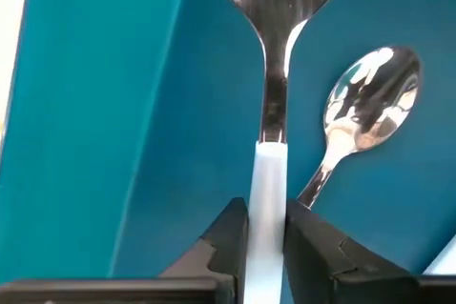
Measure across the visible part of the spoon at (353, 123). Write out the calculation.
True size ≈ 2.5 cm
Edges: (328, 99), (375, 145)
Size in the image = √((375 - 328)² + (145 - 99)²) = 66 px
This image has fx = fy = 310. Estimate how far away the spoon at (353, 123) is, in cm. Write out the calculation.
Depth = focal length · true size / size in the image = 310 · 2.5 / 66 = 11.7 cm
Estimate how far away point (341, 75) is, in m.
0.12
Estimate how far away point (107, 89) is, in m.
0.11
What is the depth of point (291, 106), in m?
0.13
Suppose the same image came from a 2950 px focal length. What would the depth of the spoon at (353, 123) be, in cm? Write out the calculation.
Depth = focal length · true size / size in the image = 2950 · 2.5 / 66 = 111.7 cm
